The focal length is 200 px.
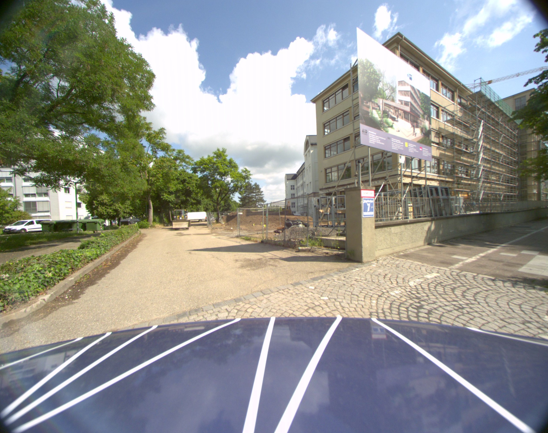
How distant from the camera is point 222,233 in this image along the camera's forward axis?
1811cm

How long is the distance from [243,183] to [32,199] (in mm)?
46579

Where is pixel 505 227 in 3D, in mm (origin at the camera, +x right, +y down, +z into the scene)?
(14597, 688, 12479)

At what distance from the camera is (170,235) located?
17.0m

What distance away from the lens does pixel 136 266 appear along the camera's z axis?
606 cm

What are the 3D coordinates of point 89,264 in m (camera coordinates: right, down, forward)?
(-5.27, 1.35, 5.54)

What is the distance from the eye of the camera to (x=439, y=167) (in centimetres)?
2938

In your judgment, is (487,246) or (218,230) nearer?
(487,246)

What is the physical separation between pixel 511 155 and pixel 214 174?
70259 millimetres

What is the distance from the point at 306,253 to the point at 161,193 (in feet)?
92.1

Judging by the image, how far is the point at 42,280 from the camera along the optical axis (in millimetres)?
3438

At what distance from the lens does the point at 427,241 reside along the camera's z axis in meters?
7.01

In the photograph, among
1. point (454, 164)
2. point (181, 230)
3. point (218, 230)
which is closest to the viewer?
point (218, 230)

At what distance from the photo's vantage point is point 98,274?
527 cm

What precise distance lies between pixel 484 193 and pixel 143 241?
51.9 meters

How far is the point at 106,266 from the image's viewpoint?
19.6 ft

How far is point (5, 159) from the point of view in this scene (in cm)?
594

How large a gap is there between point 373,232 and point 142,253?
354 inches

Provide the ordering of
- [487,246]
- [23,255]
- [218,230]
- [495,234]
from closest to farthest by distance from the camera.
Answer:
1. [487,246]
2. [23,255]
3. [495,234]
4. [218,230]

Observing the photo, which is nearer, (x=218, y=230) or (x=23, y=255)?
(x=23, y=255)

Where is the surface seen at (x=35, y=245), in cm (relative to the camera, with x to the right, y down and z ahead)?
(-1316, 159, 1073)

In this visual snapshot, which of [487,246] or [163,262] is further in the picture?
[487,246]

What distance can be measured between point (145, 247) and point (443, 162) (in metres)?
38.5
